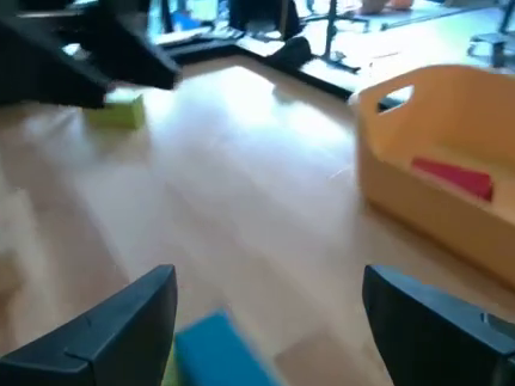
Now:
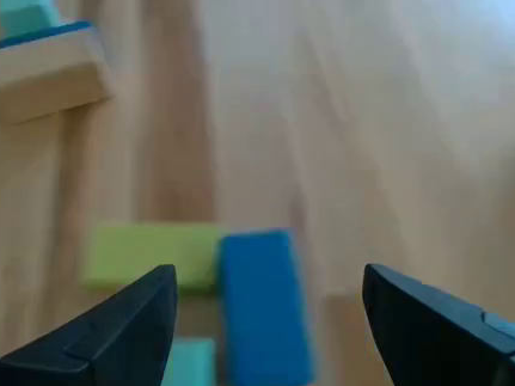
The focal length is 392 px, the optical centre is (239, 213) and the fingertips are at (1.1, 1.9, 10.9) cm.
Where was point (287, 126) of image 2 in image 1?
[186, 249]
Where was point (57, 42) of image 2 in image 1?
out of view
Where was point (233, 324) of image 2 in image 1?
out of view
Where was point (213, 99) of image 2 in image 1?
[118, 251]
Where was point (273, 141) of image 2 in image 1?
[180, 263]
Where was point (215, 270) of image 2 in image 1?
[178, 368]
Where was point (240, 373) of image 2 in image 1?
out of view
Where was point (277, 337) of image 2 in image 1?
out of view
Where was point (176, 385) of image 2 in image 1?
out of view
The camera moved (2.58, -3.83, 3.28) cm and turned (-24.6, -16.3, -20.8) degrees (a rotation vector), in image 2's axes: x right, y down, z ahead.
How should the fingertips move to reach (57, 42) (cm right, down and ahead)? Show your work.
Match in image 1: out of view, so can't triangulate
Estimated depth ~ 21.6 cm
Right of the camera = (x - centre x) * depth / focal length = (57 - 239) * 21.6 / 392 = -10.0 cm
Down from the camera = (y - centre y) * depth / focal length = (42 - 213) * 21.6 / 392 = -9.4 cm
Offset = (right, down, depth) - fingertips = (-10.0, -9.4, 21.6) - (1.1, 1.9, 10.9) = (-11.1, -11.3, 10.7) cm
Between the fingers? no
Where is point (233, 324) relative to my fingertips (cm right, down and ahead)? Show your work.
Match in image 1: out of view, so can't triangulate
Estimated depth ~ 14.6 cm
Right of the camera = (x - centre x) * depth / focal length = (233 - 239) * 14.6 / 392 = -0.2 cm
Down from the camera = (y - centre y) * depth / focal length = (324 - 213) * 14.6 / 392 = 4.1 cm
Offset = (right, down, depth) - fingertips = (-0.2, 4.1, 14.6) - (1.1, 1.9, 10.9) = (-1.3, 2.2, 3.7) cm
Between the fingers? no
